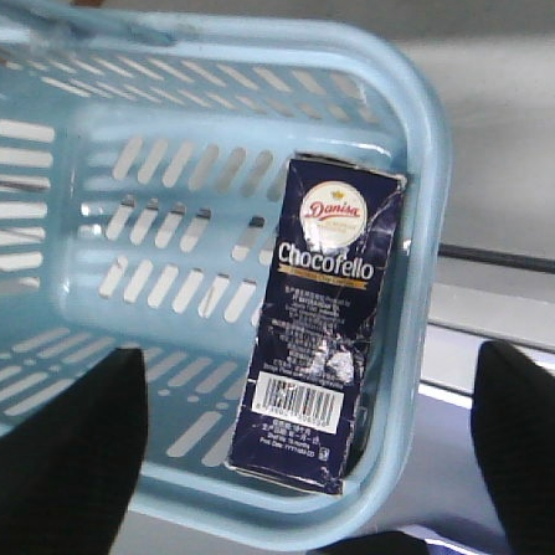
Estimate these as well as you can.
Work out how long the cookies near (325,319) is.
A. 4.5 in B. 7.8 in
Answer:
A
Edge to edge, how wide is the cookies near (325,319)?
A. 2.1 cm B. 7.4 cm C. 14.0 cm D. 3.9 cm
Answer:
D
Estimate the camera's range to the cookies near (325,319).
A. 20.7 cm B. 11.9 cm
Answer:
A
